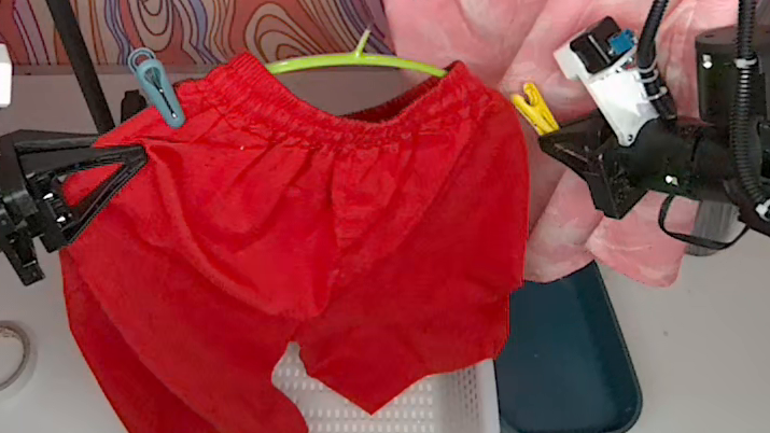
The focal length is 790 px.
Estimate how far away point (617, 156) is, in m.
0.608
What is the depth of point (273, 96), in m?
0.535
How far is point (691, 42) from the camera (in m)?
0.539
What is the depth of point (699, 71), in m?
0.534
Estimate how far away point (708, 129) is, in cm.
56.6
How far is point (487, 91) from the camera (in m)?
0.639
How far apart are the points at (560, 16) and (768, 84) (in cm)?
18.0
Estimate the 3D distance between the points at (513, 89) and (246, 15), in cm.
57.7
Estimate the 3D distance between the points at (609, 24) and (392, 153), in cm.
19.0
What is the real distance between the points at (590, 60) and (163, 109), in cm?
31.7
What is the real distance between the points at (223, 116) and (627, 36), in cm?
29.8
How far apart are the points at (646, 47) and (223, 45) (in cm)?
77.7
